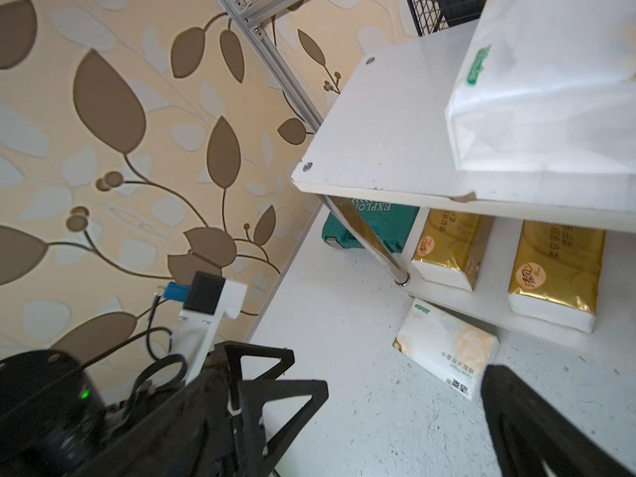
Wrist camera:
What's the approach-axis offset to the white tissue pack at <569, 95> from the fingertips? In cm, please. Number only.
5.6
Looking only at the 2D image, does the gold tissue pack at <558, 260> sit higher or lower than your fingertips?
higher
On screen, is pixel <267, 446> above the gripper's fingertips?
no
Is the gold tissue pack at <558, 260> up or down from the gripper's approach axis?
down
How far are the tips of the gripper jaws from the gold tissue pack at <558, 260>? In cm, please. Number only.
32.2
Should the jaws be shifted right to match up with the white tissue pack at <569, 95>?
yes
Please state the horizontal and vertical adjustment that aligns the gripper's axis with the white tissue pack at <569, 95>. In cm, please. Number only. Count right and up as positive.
(8.7, 8.6)
